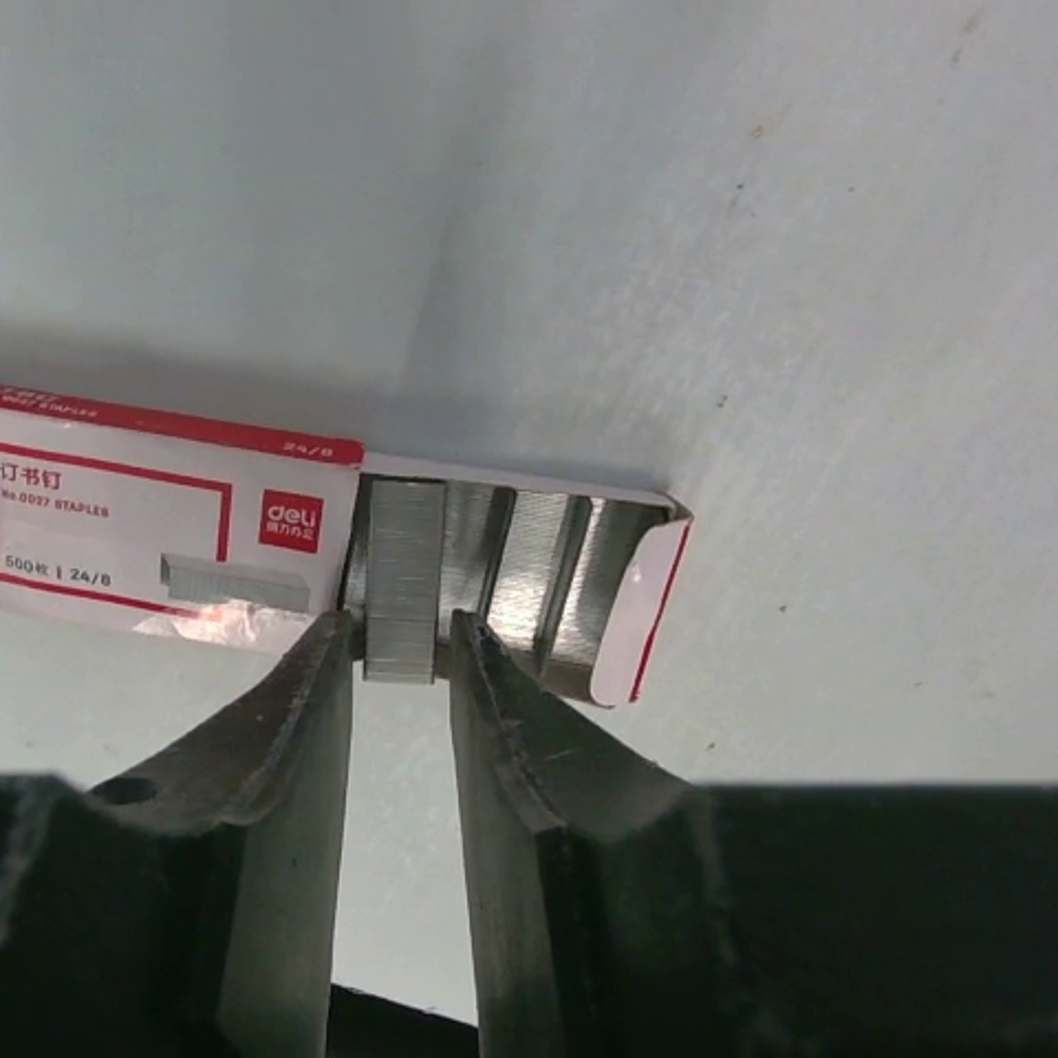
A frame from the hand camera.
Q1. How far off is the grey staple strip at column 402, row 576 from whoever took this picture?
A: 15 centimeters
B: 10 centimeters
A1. A

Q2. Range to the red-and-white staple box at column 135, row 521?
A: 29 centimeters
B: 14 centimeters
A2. B

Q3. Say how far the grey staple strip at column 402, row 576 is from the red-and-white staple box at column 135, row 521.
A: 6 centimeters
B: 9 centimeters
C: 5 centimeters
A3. C

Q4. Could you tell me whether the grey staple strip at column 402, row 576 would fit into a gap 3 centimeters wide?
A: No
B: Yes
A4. B

